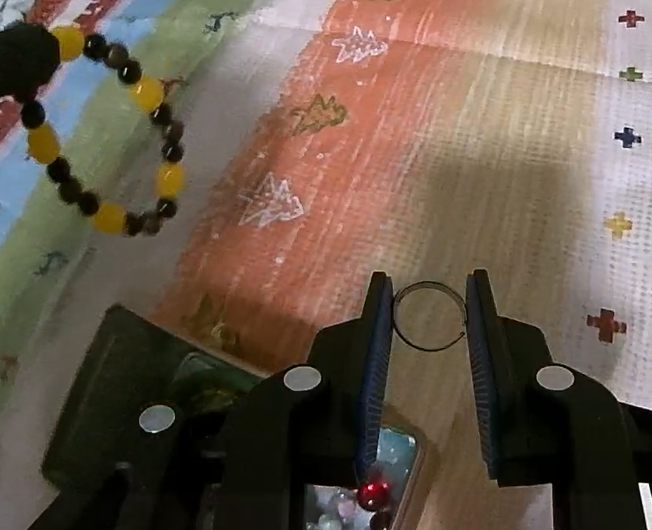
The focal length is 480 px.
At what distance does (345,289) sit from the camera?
24.4cm

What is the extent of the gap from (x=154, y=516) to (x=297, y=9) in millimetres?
385

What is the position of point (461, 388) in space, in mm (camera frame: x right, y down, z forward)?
(58, 57, 206)

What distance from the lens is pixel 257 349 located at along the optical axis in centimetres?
24.4

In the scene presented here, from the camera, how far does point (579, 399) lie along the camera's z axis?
0.234 ft

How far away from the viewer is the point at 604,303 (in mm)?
200

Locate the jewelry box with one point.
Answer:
(392, 492)

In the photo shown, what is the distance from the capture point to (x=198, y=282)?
269 mm

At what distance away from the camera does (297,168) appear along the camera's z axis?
285mm

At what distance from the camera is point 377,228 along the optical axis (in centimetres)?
25.4

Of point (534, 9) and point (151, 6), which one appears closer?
point (534, 9)

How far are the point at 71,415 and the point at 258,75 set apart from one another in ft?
0.86

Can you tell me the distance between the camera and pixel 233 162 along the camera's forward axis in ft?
0.99

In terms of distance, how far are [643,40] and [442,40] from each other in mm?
148

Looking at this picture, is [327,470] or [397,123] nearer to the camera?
[327,470]

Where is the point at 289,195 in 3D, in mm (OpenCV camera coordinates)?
(-21, -40, 278)

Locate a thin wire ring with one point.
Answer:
(431, 286)

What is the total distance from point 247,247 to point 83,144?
0.661 ft

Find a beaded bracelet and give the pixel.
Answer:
[108,125]

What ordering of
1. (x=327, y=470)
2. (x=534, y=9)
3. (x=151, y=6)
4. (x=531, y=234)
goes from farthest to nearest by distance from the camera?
1. (x=151, y=6)
2. (x=534, y=9)
3. (x=531, y=234)
4. (x=327, y=470)
